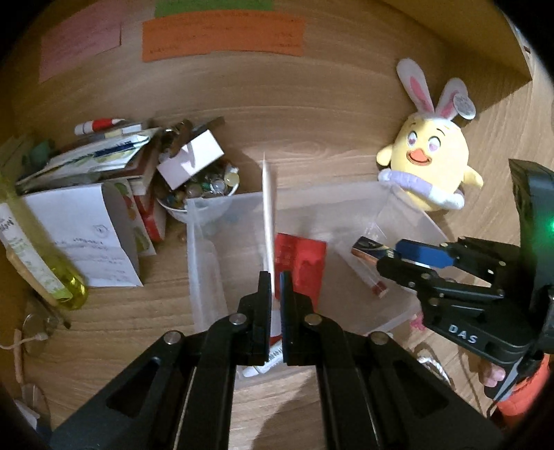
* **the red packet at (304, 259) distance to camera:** 8 in
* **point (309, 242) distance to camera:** 9 in
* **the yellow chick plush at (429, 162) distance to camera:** 10 in
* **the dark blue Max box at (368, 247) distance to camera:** 7 in
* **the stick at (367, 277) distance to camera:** 9 in
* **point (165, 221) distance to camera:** 10 in
